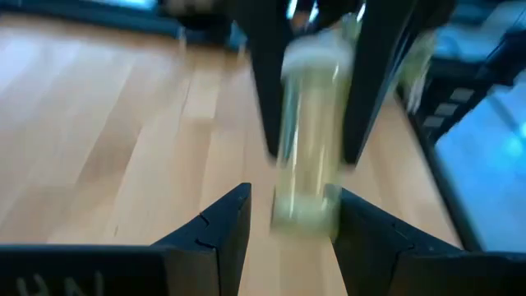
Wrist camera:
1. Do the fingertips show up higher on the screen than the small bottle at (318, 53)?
no
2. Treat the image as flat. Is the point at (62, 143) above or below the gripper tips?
above
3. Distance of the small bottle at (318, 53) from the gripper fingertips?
0.057 m
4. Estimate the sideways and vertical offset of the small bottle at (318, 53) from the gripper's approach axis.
right 0.010 m; up 0.056 m
